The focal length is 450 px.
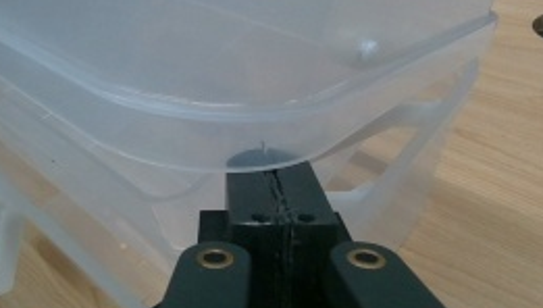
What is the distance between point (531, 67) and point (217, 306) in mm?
369

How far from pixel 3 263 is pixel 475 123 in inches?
11.74

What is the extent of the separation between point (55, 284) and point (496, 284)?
24.3cm

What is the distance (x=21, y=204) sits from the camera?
0.622 ft

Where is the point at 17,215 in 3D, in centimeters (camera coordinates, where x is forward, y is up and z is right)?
(19.0, -2.7, -11.3)

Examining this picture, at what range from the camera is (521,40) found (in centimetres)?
38.4

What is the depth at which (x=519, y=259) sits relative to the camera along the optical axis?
25.0 centimetres

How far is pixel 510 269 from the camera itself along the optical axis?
0.807 feet

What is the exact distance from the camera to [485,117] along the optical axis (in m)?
0.325

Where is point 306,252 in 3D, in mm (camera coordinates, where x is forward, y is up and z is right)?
(84, -18, 6)

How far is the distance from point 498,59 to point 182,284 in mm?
369

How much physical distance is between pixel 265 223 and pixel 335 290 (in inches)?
0.75

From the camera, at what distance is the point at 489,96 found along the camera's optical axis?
0.340 metres

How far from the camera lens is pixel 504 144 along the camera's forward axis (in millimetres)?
307

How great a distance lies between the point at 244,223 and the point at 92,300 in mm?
203

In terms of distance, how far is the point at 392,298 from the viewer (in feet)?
0.212

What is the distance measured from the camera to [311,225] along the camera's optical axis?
0.084 metres

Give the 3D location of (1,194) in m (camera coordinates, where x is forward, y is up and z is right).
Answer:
(0.185, -0.018, -0.118)
